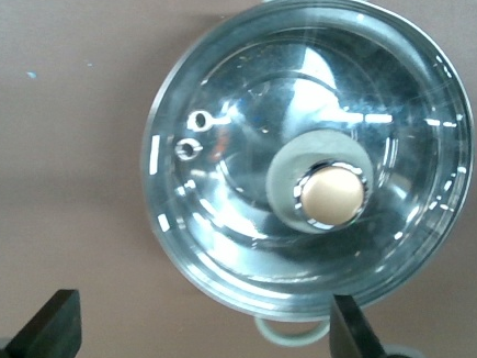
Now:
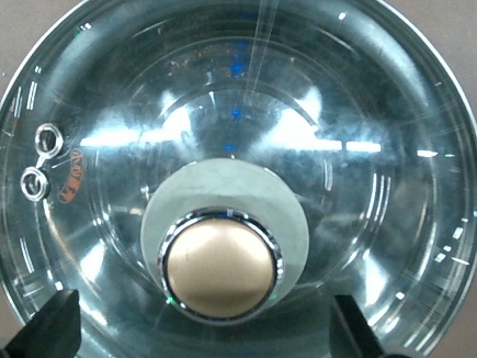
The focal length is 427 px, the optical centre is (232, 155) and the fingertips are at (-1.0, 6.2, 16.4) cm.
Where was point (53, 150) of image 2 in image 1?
[204, 128]
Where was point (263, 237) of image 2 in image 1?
[357, 177]
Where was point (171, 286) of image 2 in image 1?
[304, 209]
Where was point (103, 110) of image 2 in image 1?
[219, 97]
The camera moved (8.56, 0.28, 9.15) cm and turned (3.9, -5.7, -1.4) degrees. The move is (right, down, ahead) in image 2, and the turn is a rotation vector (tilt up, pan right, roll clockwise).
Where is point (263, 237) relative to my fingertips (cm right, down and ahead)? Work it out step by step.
Match in image 1: (357, 177)
Lens distortion: small
Without the rotation = (357, 177) rotated by (-3.9, 5.7, 1.4) degrees = (405, 211)
Parallax in x = 405 − 263 = 142 px
Pixels from centre = 405 − 232 = 173 px
Depth = (focal length × move right − pixels from centre × move ahead) / parallax = (427 × 8.56 − 173 × 9.15) / 142 = (3655.12 − 1582.95) / 142 = 2072.17 / 142 = 14.6 cm
Right of the camera = (x − centre x) × depth / focal length = (263 − 232) × 14.6 / 427 = 1.1 cm
Down from the camera = (y − centre y) × depth / focal length = (237 − 155) × 14.6 / 427 = 2.8 cm
From the fingertips = (right, down, depth) − fingertips = (1.1, 2.8, 14.6) − (-1.0, 6.2, 16.4) = (2.1, -3.4, -1.8) cm
Would closing now pinch that exact spot? no
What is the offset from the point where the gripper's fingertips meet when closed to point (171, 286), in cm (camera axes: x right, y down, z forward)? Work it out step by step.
Match in image 1: (304, 209)
Lens distortion: small
Without the rotation = (304, 209) rotated by (-3.9, 5.7, 1.4) degrees = (348, 243)
Parallax in x = 348 − 171 = 177 px
Pixels from centre = 348 − 232 = 116 px
Depth = (focal length × move right − pixels from centre × move ahead) / parallax = (427 × 8.56 − 116 × 9.15) / 177 = (3655.12 − 1061.4) / 177 = 2593.72 / 177 = 14.7 cm
Right of the camera = (x − centre x) × depth / focal length = (171 − 232) × 14.7 / 427 = -2.1 cm
Down from the camera = (y − centre y) × depth / focal length = (286 − 155) × 14.7 / 427 = 4.5 cm
From the fingertips = (right, down, depth) − fingertips = (-2.1, 4.5, 14.7) − (-1.0, 6.2, 16.4) = (-1.1, -1.7, -1.7) cm
Would closing now pinch that exact spot? no
